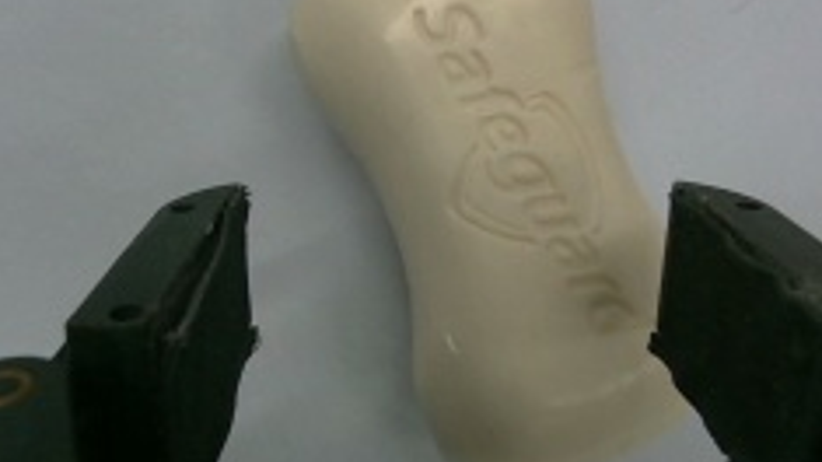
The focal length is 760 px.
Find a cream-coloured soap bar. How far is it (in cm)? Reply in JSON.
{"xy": [442, 5], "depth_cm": 12.1}
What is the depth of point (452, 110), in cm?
12.0
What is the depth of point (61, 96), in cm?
13.4
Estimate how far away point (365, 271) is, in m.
0.141
